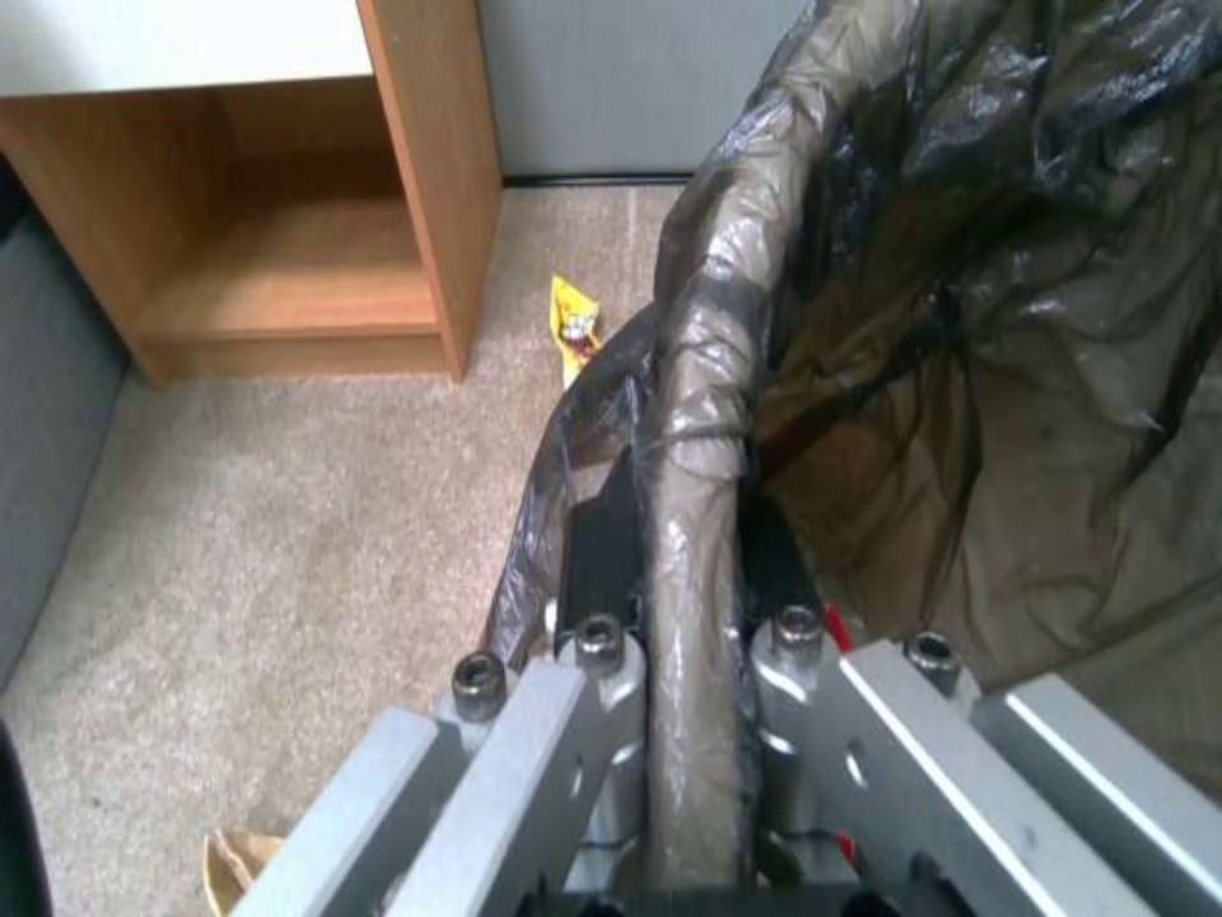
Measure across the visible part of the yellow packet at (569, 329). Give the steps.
Real size ≈ 5.6 cm
Endpoints: (550, 332), (597, 327)
Size in the image = sqrt((597 - 550)^2 + (332 - 327)^2) = 47 px
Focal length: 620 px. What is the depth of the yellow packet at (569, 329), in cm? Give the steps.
Depth = focal length * real size / size in the image = 620 * 5.6 / 47 = 73.9 cm
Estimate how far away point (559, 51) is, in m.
0.797
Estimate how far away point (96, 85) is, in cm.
53.1
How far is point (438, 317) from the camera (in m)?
0.676
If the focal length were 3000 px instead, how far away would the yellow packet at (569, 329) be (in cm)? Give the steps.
Depth = focal length * real size / size in the image = 3000 * 5.6 / 47 = 357.4 cm
